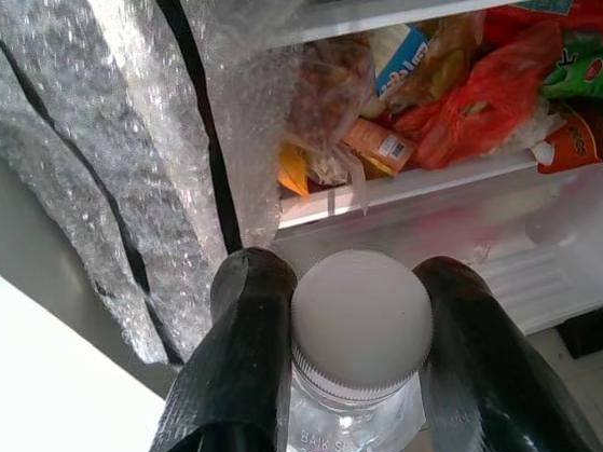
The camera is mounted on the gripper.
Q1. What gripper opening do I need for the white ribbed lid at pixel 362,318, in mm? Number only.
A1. 26

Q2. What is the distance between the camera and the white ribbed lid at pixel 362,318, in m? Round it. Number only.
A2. 0.08

